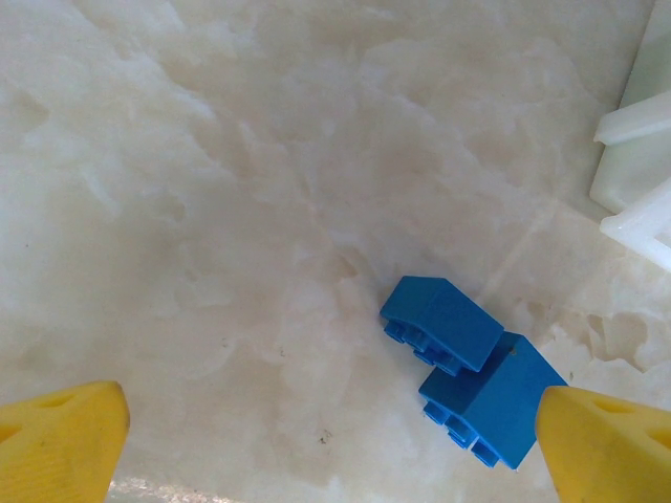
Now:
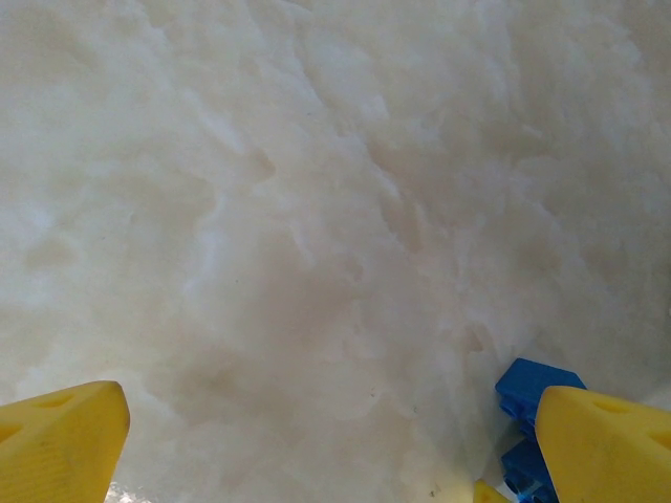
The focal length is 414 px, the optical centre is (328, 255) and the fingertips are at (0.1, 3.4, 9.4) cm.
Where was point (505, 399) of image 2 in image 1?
[394, 325]
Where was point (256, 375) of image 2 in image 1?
[74, 346]
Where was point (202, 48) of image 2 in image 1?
out of view
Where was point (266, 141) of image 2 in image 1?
[30, 82]
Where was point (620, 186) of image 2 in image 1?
[505, 58]
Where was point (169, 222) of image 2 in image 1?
out of view
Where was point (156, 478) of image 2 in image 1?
out of view
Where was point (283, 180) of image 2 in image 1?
[62, 123]
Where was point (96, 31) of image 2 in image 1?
out of view
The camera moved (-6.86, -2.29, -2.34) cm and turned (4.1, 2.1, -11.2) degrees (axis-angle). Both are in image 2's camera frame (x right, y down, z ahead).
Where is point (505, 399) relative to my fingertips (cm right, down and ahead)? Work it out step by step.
Match in image 1: (394, 325)
Lens distortion: small
Corrected for the turn = (394, 325) rotated by (-4.1, -2.1, 11.2) degrees = (362, 366)
Parallax in x = 362 - 505 = -143 px
Pixels from centre = 362 - 328 = 34 px
Depth = (focal length * move right - pixels from centre * move ahead) / parallax = (414 * (-6.86) - 34 * (-2.34)) / (-143) = (-2840.04 - (-79.56)) / (-143) = -2760.48 / (-143) = 19.3 cm
Right of the camera ~ 8.4 cm
Down from the camera ~ 6.8 cm
Offset = (right, down, depth) - fingertips = (8.4, 6.8, 19.3) - (0.1, 3.4, 9.4) = (8.3, 3.4, 9.9) cm
Between the fingers? no
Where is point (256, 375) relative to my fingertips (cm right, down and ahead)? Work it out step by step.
Match in image 1: (74, 346)
Lens distortion: small
Corrected for the turn = (74, 346) rotated by (-4.1, -2.1, 11.2) degrees = (32, 325)
Parallax in x = 32 - 256 = -224 px
Pixels from centre = 32 - 328 = -296 px
Depth = (focal length * move right - pixels from centre * move ahead) / parallax = (414 * (-6.86) - (-296) * (-2.34)) / (-224) = (-2840.04 - 692.64) / (-224) = -3532.68 / (-224) = 15.8 cm
Right of the camera = (x - centre x) * depth / focal length = (256 - 328) * 15.8 / 414 = -2.7 cm
Down from the camera = (y - centre y) * depth / focal length = (375 - 255) * 15.8 / 414 = 4.6 cm
Offset = (right, down, depth) - fingertips = (-2.7, 4.6, 15.8) - (0.1, 3.4, 9.4) = (-2.8, 1.2, 6.4) cm
Between the fingers? no
